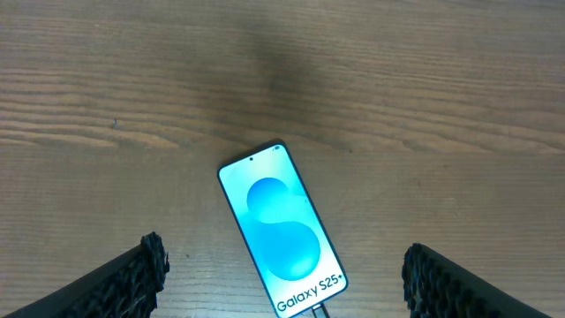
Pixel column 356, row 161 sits 308mm from the camera.
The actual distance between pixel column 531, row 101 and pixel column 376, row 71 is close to 195mm.
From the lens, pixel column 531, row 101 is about 344mm away.
